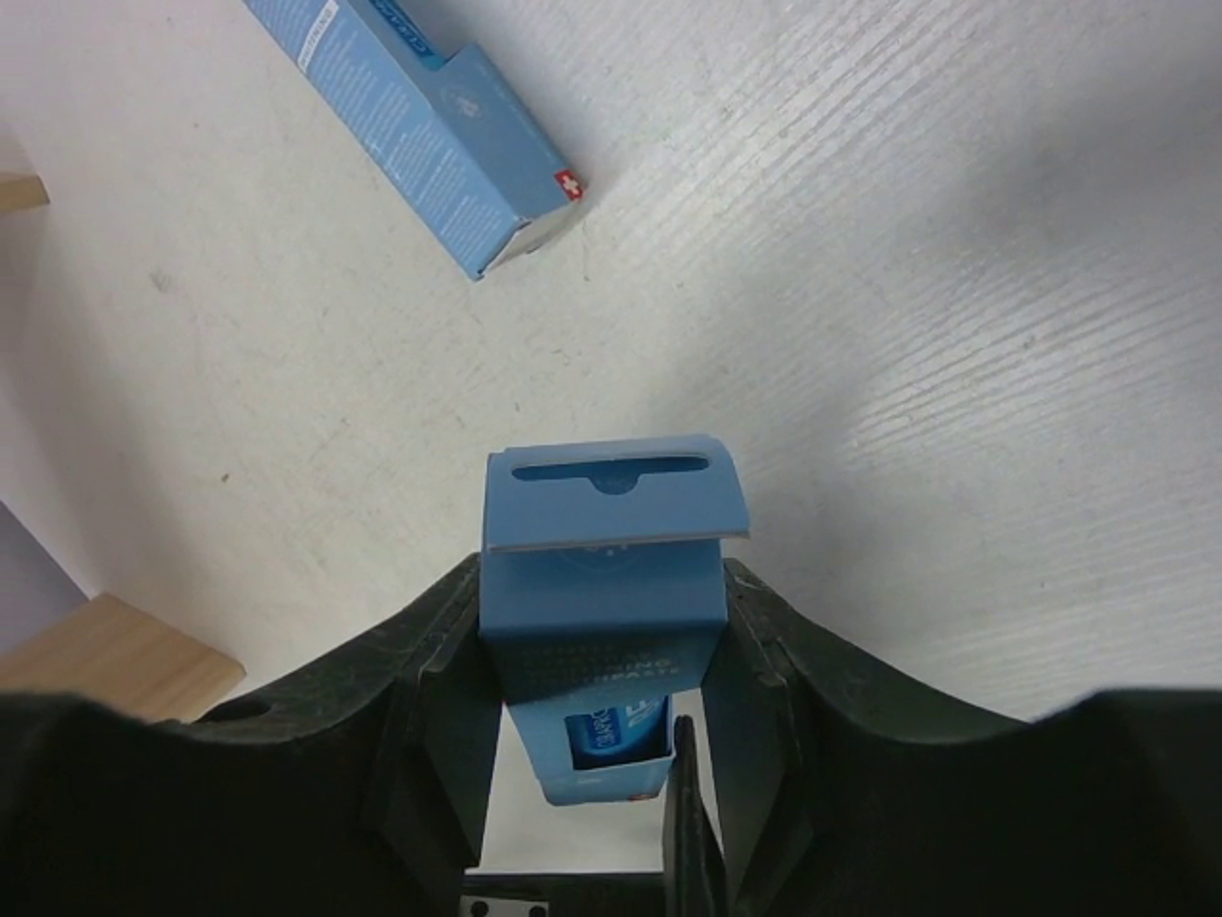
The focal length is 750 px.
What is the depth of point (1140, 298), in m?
0.19
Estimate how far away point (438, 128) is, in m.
0.22
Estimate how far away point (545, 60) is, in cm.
23.6
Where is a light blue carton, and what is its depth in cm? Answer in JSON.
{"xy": [443, 125], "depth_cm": 22.1}
